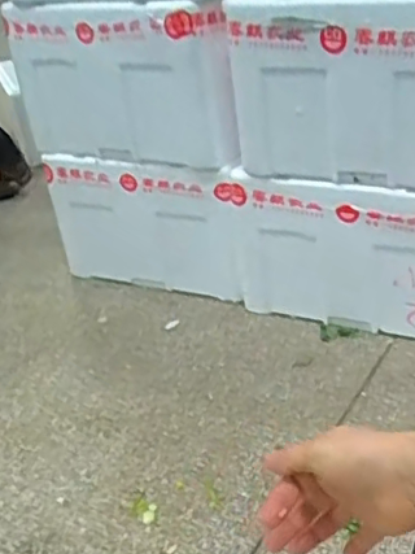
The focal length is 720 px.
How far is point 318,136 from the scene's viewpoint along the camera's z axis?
1084 millimetres

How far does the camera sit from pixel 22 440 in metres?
1.070

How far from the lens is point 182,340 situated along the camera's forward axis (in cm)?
126.8

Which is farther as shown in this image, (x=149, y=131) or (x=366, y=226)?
(x=149, y=131)

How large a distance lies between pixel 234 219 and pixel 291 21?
35.0cm

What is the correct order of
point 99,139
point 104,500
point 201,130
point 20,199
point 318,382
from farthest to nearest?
point 20,199
point 99,139
point 201,130
point 318,382
point 104,500

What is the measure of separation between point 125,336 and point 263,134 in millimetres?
435

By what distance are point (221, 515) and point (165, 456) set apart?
148 millimetres

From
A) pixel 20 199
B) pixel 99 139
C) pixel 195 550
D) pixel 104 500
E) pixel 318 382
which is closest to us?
pixel 195 550

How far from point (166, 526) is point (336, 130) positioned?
0.601 m

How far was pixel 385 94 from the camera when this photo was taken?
100.7 centimetres

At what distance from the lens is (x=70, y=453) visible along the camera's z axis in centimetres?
102.3

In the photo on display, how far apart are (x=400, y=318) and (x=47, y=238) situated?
913 millimetres

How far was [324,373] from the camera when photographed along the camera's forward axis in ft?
3.658

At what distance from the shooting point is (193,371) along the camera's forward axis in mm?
1170

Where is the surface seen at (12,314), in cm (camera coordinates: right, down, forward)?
(-37.0, 7.5, 144.4)

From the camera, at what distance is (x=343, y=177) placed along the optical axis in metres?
1.092

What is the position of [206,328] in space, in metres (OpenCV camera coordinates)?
(0.001, 0.093, 1.288)

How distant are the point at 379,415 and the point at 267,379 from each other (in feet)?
0.659

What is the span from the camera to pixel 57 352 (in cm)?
130.3

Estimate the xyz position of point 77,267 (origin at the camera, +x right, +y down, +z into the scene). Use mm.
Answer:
(-268, -17, 1558)

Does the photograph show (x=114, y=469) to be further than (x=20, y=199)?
No

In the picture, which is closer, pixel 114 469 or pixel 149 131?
pixel 114 469
